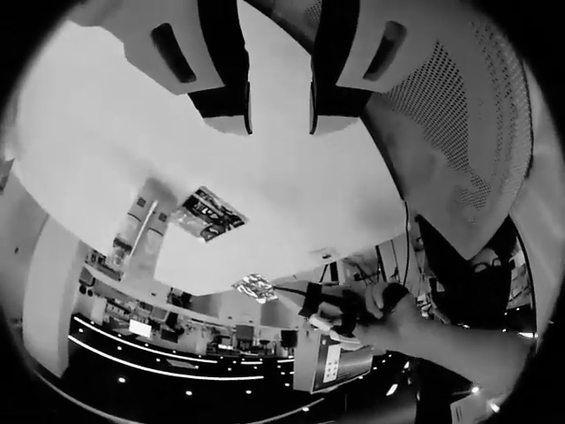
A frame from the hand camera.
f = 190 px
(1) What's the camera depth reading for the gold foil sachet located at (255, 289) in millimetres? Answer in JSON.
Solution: {"value_mm": 259}
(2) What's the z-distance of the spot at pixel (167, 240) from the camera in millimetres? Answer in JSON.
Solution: {"value_mm": 457}
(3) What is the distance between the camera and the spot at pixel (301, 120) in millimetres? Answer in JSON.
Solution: {"value_mm": 208}
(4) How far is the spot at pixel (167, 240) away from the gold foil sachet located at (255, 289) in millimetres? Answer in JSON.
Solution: {"value_mm": 348}
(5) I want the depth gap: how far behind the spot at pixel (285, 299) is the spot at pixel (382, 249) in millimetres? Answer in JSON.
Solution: {"value_mm": 1308}
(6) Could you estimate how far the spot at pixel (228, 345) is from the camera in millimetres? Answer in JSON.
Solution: {"value_mm": 4519}
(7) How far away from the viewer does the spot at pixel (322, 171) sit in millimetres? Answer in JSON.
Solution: {"value_mm": 272}
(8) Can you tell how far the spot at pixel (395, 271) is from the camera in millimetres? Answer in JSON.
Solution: {"value_mm": 739}
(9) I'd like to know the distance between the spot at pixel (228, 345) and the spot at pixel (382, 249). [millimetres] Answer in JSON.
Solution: {"value_mm": 5350}
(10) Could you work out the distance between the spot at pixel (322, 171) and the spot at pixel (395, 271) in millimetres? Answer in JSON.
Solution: {"value_mm": 746}
